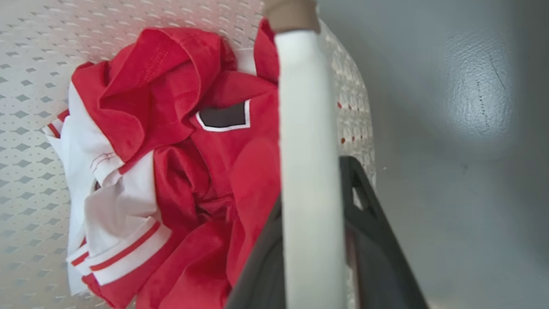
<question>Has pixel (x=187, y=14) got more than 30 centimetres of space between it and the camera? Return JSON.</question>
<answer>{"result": false}</answer>
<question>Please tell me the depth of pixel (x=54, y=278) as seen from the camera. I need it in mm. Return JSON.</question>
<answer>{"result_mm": 259}</answer>
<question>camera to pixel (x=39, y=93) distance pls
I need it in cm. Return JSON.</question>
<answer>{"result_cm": 24.5}</answer>
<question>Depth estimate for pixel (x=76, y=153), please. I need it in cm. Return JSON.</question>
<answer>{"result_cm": 23.1}</answer>
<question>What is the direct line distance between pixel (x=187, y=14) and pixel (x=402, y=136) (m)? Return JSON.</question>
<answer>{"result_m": 0.196}</answer>
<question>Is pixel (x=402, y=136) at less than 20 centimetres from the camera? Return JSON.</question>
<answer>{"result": false}</answer>
